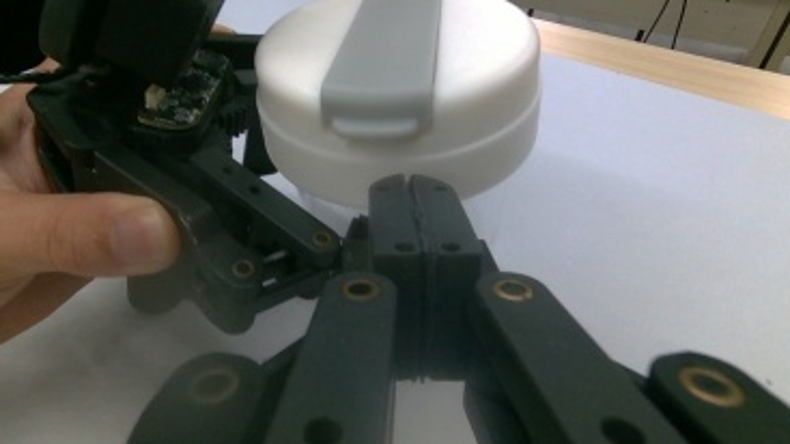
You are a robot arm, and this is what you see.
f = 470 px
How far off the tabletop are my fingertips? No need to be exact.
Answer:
about 9 centimeters
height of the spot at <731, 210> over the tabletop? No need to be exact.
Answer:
about 0 centimeters
